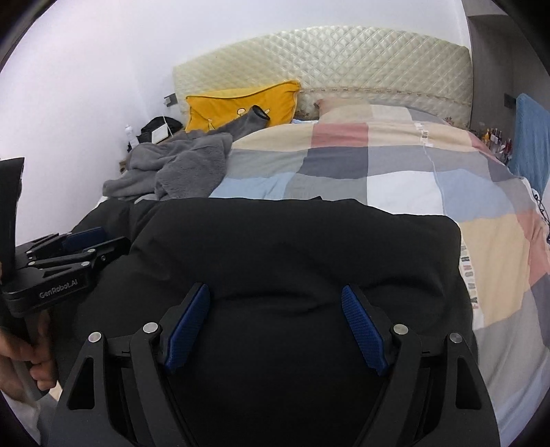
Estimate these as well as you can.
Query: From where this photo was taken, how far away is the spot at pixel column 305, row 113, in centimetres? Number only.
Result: 95.4
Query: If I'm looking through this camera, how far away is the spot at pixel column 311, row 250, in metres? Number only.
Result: 0.132
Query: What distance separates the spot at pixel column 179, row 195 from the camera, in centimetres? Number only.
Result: 50.3
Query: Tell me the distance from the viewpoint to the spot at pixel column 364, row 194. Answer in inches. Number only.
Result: 16.8
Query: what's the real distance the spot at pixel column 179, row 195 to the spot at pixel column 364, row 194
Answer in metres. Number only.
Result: 0.446
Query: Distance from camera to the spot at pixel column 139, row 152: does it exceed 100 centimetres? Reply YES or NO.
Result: NO
